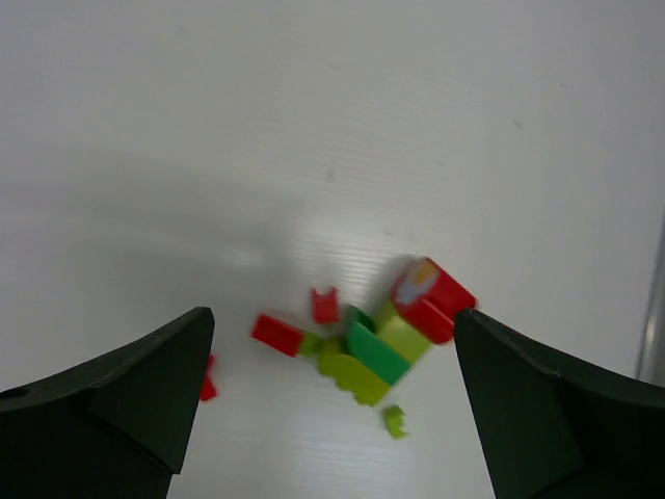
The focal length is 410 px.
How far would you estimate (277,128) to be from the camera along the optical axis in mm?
278

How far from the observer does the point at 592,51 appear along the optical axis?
31.2 cm

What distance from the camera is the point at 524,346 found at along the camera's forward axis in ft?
0.332

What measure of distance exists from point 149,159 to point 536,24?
0.298 m

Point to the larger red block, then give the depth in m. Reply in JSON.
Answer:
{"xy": [433, 299], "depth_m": 0.243}

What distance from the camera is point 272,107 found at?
0.277 metres

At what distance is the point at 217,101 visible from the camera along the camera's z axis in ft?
0.891

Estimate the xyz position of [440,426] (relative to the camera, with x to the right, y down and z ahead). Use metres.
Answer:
(0.074, 0.127, 0.299)

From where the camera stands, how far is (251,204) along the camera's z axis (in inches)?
10.88

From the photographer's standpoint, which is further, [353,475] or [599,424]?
[353,475]

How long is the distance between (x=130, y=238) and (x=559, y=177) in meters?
0.312

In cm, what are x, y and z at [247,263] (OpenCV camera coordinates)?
(-6.2, 0.6, 27.7)

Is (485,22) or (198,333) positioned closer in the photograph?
(198,333)

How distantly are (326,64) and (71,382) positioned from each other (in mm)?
259

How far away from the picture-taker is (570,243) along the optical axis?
1.025ft

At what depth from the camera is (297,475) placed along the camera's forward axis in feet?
0.934

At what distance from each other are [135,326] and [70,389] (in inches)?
8.28
